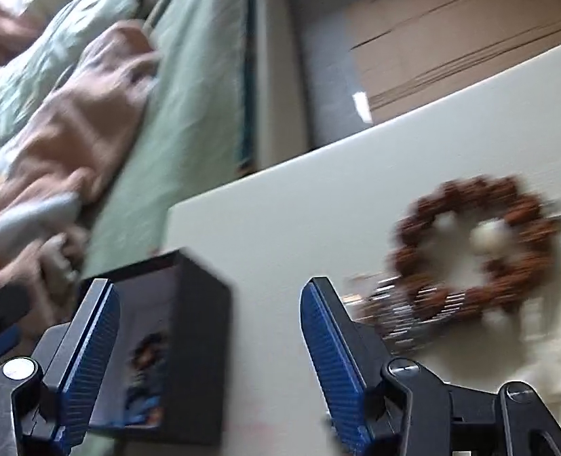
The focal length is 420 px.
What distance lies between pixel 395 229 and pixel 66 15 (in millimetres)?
978

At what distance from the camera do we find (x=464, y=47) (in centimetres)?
86.7

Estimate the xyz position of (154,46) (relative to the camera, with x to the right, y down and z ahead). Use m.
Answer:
(-0.200, -0.296, 0.613)

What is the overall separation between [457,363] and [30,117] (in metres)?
0.942

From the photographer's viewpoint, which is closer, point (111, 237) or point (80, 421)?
point (80, 421)

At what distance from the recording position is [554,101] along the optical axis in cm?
22.0

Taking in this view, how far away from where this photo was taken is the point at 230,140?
0.538 metres

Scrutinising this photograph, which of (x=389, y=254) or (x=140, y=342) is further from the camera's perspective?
(x=140, y=342)

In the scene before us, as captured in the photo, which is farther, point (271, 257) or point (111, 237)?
point (111, 237)

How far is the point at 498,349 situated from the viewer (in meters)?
0.183

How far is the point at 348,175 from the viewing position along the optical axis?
291mm

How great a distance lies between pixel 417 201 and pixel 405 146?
59mm

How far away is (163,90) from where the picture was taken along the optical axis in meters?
0.536

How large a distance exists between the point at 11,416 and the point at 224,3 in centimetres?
80.4

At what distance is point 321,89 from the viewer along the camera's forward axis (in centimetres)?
107.3

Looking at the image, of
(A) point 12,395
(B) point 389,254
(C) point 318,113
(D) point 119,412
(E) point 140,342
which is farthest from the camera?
(C) point 318,113

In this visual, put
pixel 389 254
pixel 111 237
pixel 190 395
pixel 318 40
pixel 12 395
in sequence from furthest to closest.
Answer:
pixel 318 40
pixel 111 237
pixel 389 254
pixel 190 395
pixel 12 395

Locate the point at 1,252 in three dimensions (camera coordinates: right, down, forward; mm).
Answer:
(-294, 33, 373)

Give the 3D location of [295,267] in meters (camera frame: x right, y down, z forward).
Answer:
(0.010, 0.026, 0.277)

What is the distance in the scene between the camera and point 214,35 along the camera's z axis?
621 mm

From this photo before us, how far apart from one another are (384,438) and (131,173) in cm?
44.6

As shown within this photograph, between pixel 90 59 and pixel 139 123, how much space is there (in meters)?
0.205

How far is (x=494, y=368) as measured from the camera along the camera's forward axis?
0.180m
